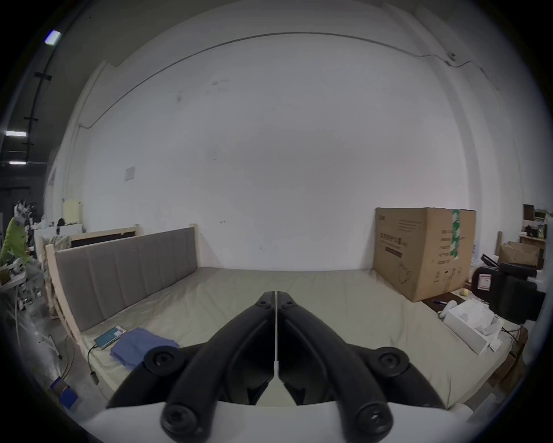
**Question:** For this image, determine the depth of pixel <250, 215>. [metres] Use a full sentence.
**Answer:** The distance between the lens and pixel <250, 215> is 1.307 metres.

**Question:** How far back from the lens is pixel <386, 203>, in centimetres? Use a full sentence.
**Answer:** The camera is separated from pixel <386, 203> by 115.8 centimetres.

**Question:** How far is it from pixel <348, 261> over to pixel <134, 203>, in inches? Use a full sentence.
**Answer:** As the crow flies, pixel <348, 261> to pixel <134, 203> is 92.8 inches.

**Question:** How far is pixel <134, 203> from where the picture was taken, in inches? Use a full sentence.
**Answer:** Measured from the camera, pixel <134, 203> is 57.6 inches away.

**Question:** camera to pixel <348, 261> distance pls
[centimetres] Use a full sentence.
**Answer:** In this image, the depth of pixel <348, 261> is roughly 123.2 centimetres.

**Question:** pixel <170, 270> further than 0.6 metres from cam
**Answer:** Yes.

